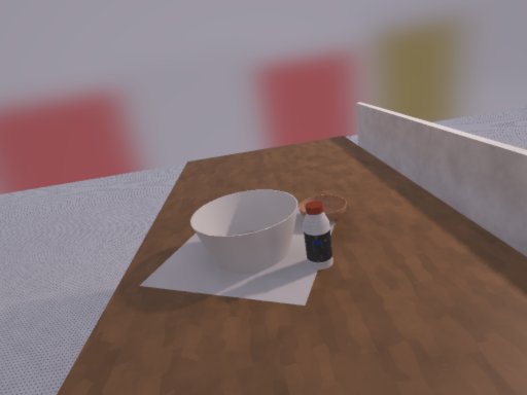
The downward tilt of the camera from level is 21°.
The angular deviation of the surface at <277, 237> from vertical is 16°.
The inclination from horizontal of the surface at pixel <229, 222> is 74°.
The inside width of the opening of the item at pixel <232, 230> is 8.1 inches.
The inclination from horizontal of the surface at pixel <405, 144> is 90°.
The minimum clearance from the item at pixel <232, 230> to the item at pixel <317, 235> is 0.9 inches.
